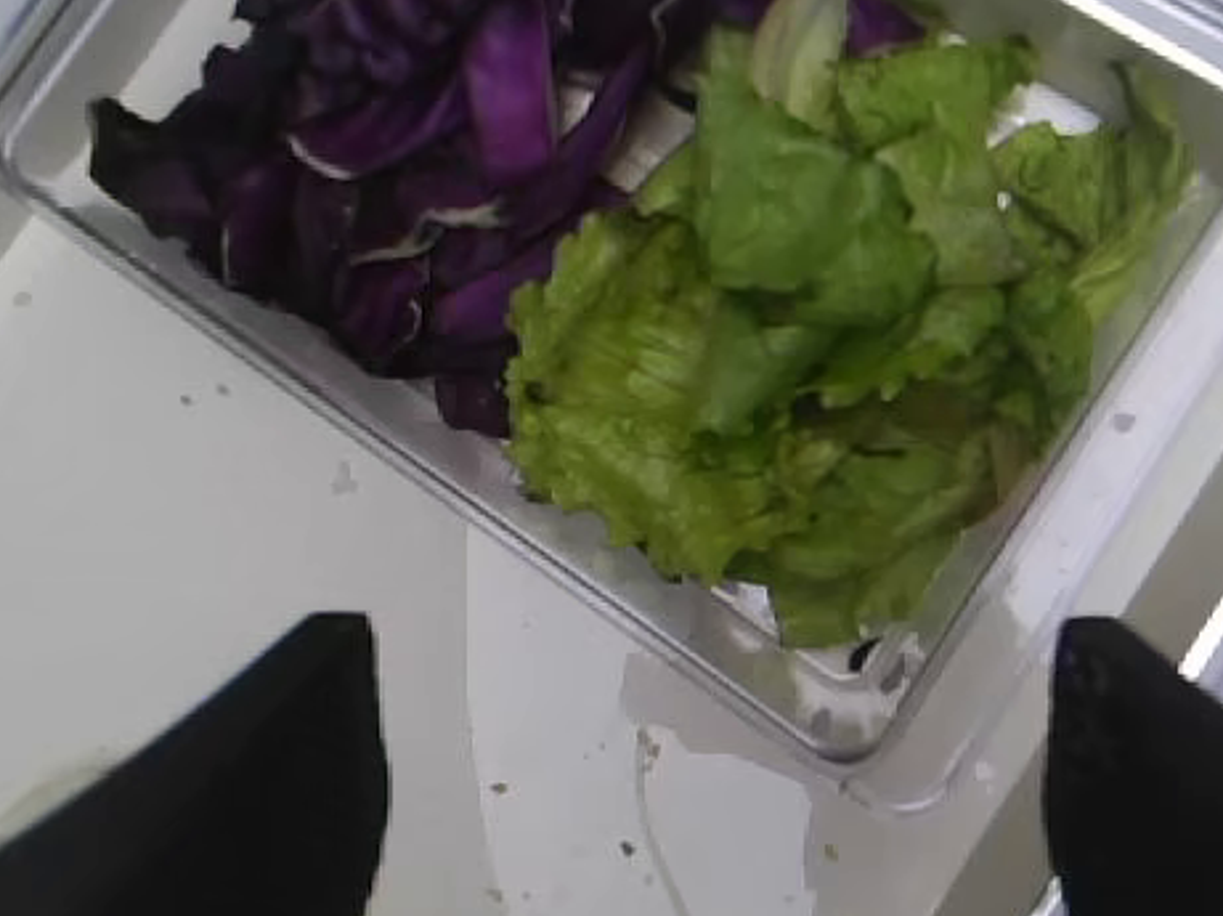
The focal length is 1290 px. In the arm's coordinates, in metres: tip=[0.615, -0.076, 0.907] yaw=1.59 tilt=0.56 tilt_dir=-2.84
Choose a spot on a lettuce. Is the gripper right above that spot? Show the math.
Lettuce: at (818, 343)
Going straight down, the gripper lands at: (822, 639)
Gap right in the picture ≈ 0.002 m
Gap up in the picture ≈ 0.052 m
Picture right, in the arm's axes = (cos(yaw), sin(yaw)) = (cos(1.59), sin(1.59)) = (-0.019, 1.000)
Picture up, in the arm's axes = (-sin(yaw), cos(yaw)) = (-1.000, -0.019)
Move = gap right * picture right + gap up * picture up = 0.002 * (-0.019, 1.000) + 0.052 * (-1.000, -0.019) = (-0.052, 0.001) m
Goal = tip + move = (0.615, -0.076) + (-0.052, 0.001) = (0.563, -0.075) m
Distance to move = sqrt((-0.052)^2 + 0.001^2) = 0.052 m
Lined up (within 0.02 m)? 0.052 >= 0.02, so no
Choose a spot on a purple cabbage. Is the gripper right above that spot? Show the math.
Purple cabbage: at (433, 80)
Going straight down, the gripper lands at: (822, 639)
Gap right in the picture ≈ -0.076 m
Gap up in the picture ≈ 0.108 m
Picture right, in the arm's axes = (cos(yaw), sin(yaw)) = (cos(1.59), sin(1.59)) = (-0.019, 1.000)
Picture up, in the arm's axes = (-sin(yaw), cos(yaw)) = (-1.000, -0.019)
Move = gap right * picture right + gap up * picture up = -0.076 * (-0.019, 1.000) + 0.108 * (-1.000, -0.019) = (-0.107, -0.078) m
Goal = tip + move = (0.615, -0.076) + (-0.107, -0.078) = (0.508, -0.154) m
Distance to move = sqrt((-0.107)^2 + (-0.078)^2) = 0.132 m
Lined up (within 0.02 m)? 0.132 >= 0.02, so no
